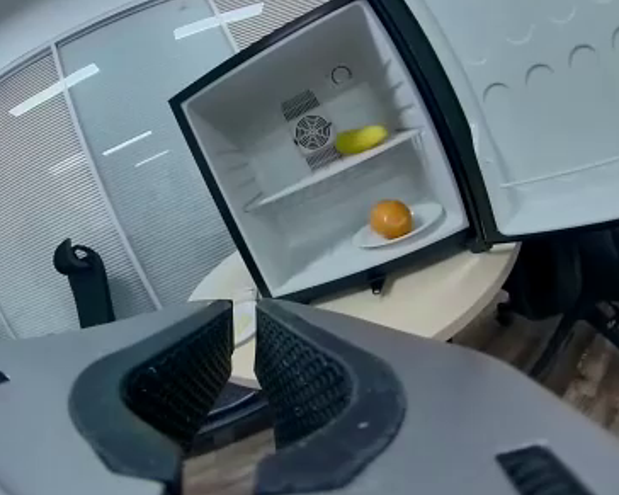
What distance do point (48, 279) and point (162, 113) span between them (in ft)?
4.127

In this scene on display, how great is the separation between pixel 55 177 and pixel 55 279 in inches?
24.76

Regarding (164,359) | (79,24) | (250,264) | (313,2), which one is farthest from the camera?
(313,2)

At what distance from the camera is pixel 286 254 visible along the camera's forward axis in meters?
0.612

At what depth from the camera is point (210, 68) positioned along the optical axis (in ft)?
3.928

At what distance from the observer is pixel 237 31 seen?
1213mm

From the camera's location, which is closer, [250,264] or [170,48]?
[250,264]

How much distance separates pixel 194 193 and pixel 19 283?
1.307m

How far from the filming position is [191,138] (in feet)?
1.316

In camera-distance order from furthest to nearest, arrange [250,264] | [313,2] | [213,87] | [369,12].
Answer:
[313,2] > [250,264] > [213,87] > [369,12]

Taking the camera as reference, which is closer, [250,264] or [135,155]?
[250,264]

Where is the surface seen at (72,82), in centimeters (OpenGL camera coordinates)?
(-139.7, 92.5, -89.0)

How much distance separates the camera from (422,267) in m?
0.480

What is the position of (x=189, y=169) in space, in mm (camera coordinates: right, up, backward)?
(-665, 422, -1279)

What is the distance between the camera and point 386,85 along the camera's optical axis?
1.407 feet

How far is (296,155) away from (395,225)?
292mm

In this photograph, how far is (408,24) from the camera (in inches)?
10.53

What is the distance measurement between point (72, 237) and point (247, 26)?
1757 millimetres

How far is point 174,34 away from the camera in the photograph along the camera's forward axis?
1.064m

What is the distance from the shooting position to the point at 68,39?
792mm

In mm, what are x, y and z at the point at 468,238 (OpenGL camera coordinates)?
(278, 4, -443)

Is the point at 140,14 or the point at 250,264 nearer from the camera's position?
the point at 250,264

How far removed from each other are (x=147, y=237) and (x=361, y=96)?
4.291 feet
